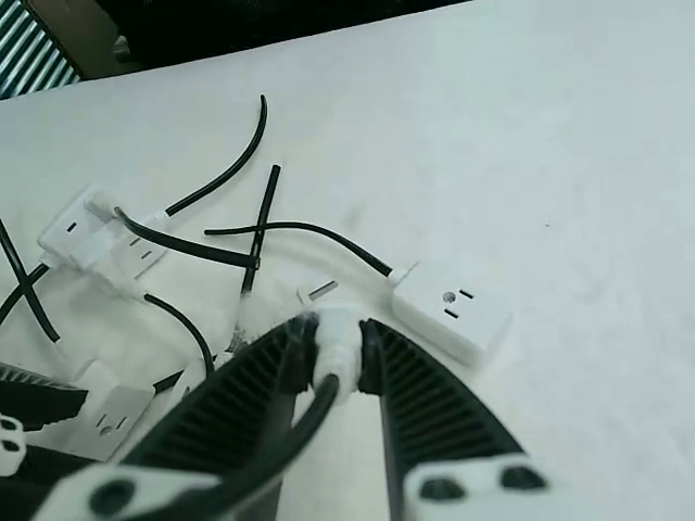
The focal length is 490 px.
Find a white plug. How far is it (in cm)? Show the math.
Location: (447, 309)
Edge pixels: (391, 274), (499, 343)
Size in the image = √((499 - 391)² + (343 - 274)²) = 128 px
Real size ≈ 5.8 cm
Distance = focal length · real size / size in the image = 490 · 5.8 / 128 = 22.2 cm
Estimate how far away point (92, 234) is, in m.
0.277
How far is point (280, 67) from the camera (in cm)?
37.4
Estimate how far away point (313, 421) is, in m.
0.094
